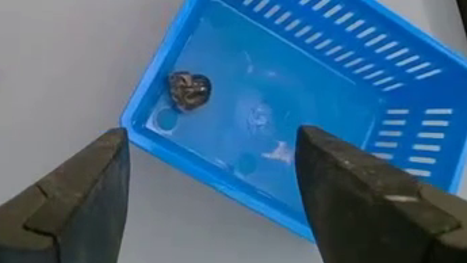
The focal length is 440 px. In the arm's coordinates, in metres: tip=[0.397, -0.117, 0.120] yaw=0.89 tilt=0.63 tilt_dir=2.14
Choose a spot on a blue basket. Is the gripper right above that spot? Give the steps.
Blue basket: pixel (312, 60)
Where the gripper would land: (161, 167)
Error right in the image ~ 0.100 m
Error up in the image ~ 0.064 m
Image right, in the arm's axes = (cos(yaw), sin(yaw)) = (cos(0.89), sin(0.89)) = (0.629, 0.777)
Image up, in the arm's axes = (-sin(yaw), cos(yaw)) = (-0.777, 0.629)
Move = error right * image right + error up * image up = 0.100 * (0.629, 0.777) + 0.064 * (-0.777, 0.629) = (0.013, 0.118) m
New position = tip + move = (0.397, -0.117) + (0.013, 0.118) = (0.410, 0.001) m
Length of the move = sqrt(0.013**2 + 0.118**2) = 0.119 m
Lined up (within 0.02 m)? 0.119 >= 0.02, so no
